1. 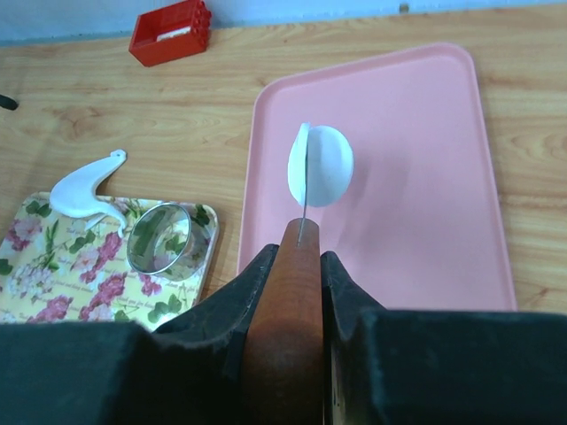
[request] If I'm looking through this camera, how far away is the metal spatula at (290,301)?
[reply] 3 inches
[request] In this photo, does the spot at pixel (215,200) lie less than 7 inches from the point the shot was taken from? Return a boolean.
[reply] false
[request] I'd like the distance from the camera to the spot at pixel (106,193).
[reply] 19 inches
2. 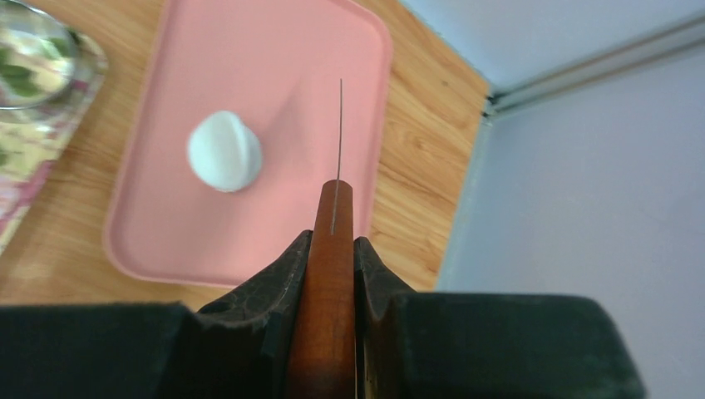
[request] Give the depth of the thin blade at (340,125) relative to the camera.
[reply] 14 inches
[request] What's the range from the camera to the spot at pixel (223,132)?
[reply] 12 inches
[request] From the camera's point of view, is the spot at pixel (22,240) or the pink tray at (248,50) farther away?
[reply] the pink tray at (248,50)
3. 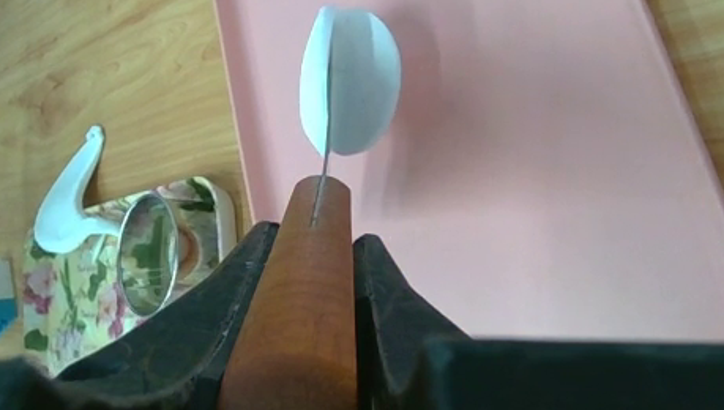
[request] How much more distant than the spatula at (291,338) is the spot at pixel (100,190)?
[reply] 17 inches
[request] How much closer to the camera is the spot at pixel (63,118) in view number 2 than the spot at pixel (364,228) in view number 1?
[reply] 3 inches
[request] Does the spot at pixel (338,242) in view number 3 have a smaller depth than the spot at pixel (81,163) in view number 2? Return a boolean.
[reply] true
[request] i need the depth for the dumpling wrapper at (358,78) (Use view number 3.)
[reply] 11 inches
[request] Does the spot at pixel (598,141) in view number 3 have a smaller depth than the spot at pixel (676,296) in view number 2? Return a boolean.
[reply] true
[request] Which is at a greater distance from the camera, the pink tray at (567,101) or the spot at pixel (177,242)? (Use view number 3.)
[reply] the spot at pixel (177,242)
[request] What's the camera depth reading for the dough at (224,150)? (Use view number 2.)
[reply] 12 inches
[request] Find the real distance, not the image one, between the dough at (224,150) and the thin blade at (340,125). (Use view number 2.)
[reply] 5 inches
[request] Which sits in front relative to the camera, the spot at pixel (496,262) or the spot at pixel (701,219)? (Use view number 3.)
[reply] the spot at pixel (701,219)
